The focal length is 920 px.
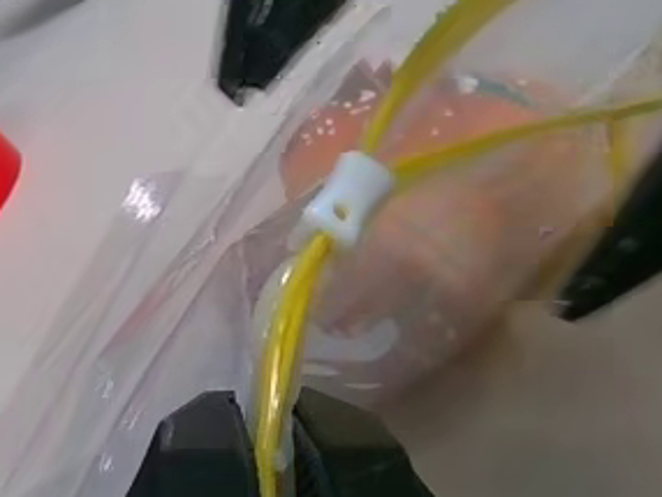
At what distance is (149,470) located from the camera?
7.4 centimetres

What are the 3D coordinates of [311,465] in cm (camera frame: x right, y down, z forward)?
(-0.2, 1.8, 7.7)

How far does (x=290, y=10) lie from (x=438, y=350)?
0.118 metres

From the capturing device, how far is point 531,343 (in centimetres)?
19.8

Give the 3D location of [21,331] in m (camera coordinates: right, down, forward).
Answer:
(-0.115, 0.031, 0.331)

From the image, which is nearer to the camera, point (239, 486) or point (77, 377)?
point (239, 486)

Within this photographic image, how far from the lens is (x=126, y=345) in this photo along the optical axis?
27.3 cm

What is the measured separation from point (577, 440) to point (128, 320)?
0.155 m

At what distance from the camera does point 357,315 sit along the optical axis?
18.8 cm

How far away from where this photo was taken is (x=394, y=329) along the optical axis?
0.191 meters

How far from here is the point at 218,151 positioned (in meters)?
0.341

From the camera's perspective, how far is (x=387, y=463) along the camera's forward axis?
0.253ft

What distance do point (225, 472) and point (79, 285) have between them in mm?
271

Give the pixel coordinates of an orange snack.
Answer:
(447, 225)

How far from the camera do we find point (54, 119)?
0.468 meters

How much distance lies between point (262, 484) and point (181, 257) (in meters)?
0.219

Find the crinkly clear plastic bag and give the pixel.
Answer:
(193, 382)
